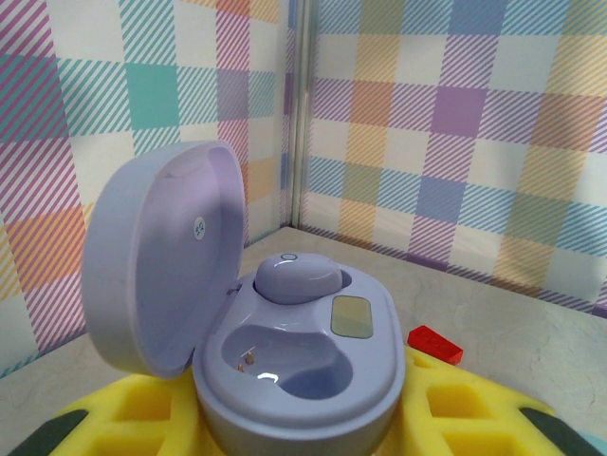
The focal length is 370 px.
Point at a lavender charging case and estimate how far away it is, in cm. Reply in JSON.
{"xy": [298, 379], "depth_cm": 6.8}
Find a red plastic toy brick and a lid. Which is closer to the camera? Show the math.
Red plastic toy brick: pixel (422, 339), depth ≈ 49.7 cm
Lid: pixel (163, 244), depth ≈ 7.2 cm
Compare the depths: 7.2 < 49.7
Closer: lid
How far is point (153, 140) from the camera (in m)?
0.555
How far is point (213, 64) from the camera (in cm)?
62.5
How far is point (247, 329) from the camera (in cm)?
7.5
